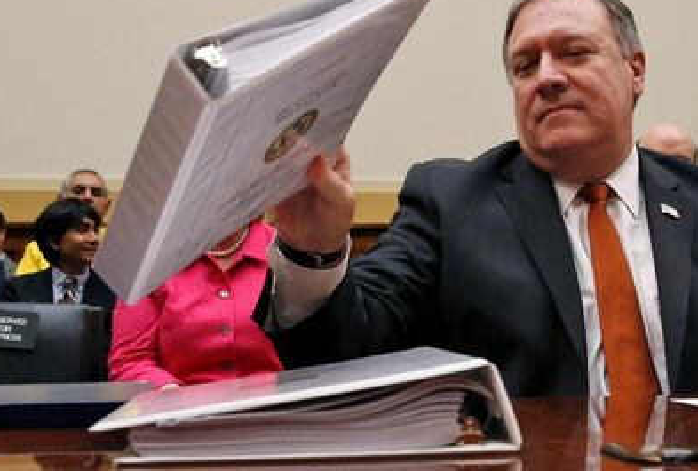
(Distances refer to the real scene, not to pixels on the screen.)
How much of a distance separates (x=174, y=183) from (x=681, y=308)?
93cm

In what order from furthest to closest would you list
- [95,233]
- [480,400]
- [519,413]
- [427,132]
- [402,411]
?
[427,132] → [95,233] → [519,413] → [480,400] → [402,411]

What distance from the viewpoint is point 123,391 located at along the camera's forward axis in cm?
95

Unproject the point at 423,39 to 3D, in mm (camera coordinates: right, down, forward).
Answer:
(389, -1007, 5552)

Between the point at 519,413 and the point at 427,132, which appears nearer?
the point at 519,413

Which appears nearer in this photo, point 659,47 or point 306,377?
point 306,377

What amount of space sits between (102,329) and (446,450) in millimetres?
1349

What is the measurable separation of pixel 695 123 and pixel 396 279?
4634 mm

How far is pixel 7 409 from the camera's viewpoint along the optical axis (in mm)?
841

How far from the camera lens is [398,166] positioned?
5488 millimetres

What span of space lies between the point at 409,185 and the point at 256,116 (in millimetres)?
899

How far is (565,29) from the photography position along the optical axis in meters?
1.56

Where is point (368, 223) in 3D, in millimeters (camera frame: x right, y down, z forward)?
(99, -60, 5299)

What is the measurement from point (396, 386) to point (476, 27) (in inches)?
201

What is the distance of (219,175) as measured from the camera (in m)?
0.72

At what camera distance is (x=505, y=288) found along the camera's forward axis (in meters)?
1.42

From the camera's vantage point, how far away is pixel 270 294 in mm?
1074

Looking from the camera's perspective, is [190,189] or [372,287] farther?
[372,287]

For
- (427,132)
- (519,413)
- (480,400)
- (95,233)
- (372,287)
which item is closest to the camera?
(480,400)

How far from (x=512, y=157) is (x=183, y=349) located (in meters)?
0.90

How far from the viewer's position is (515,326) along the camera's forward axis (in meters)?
1.40

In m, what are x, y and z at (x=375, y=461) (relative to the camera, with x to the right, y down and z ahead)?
(0.02, 0.14, 0.64)

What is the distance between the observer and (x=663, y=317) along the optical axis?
1.40m
